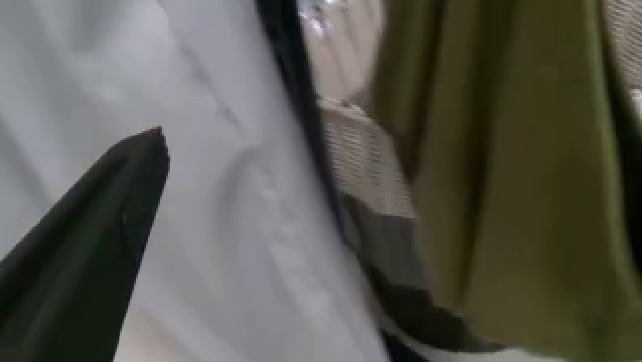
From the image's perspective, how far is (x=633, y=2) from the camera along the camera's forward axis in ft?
2.56

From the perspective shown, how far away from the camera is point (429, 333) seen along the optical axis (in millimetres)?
926

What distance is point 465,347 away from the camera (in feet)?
3.03

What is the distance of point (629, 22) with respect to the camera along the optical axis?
79.6 centimetres
